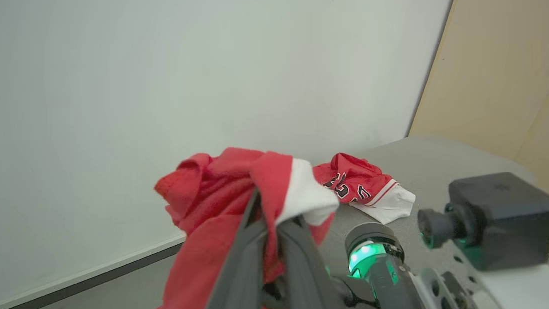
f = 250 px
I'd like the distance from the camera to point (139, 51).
0.566 metres

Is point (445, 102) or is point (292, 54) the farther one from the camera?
point (445, 102)

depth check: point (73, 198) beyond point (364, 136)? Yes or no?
no

